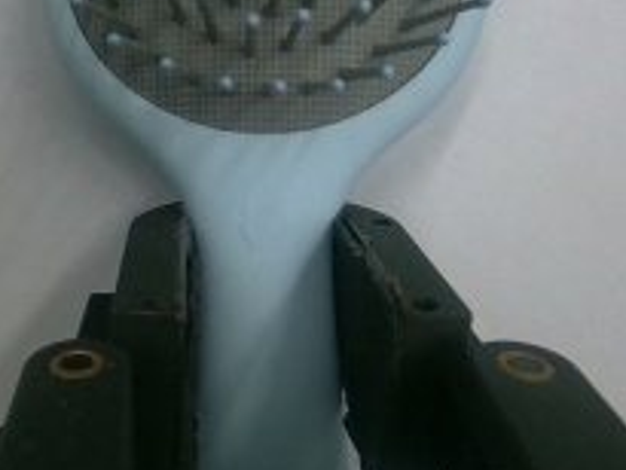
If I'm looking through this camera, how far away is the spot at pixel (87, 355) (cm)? 6.9 cm
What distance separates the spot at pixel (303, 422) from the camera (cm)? 8.8 cm
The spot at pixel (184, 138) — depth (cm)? 8.8 cm
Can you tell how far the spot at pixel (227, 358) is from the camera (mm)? 87 mm
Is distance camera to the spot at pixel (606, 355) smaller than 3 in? no
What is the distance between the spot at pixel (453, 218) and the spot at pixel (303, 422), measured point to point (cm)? 4.8 cm
